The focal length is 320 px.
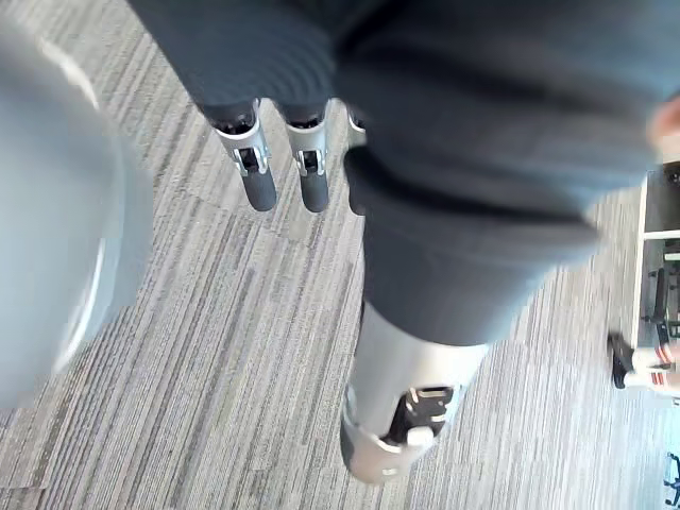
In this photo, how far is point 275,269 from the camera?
67.3 cm

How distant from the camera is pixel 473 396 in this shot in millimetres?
1170

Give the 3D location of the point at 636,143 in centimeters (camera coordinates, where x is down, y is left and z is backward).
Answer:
(-1.5, -3.6, -4.1)

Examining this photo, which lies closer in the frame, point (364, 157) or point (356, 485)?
point (364, 157)

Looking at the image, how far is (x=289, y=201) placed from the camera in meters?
0.69

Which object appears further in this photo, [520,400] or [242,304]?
[520,400]

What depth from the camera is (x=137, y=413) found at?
1.708ft

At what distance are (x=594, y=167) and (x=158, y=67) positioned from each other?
676mm

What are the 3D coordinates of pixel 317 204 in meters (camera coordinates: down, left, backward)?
(-0.037, 0.020, -0.198)

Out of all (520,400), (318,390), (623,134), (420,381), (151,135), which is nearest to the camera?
(623,134)

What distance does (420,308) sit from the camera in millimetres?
57

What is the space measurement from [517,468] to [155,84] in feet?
5.84

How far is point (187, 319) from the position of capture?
567 millimetres

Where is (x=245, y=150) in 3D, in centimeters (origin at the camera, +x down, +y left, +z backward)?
(-4.3, 3.9, -12.3)

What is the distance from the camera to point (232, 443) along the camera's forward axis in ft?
2.03

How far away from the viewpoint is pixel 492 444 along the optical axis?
1254 millimetres

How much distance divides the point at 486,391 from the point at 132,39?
4.595 ft

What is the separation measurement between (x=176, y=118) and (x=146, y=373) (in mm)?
429

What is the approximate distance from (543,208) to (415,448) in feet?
0.24

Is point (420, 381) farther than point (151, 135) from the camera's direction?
No

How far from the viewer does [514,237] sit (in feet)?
0.15

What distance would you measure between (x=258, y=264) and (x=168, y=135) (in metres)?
0.27

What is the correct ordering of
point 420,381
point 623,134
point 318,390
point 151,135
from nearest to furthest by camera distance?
point 623,134 → point 420,381 → point 151,135 → point 318,390
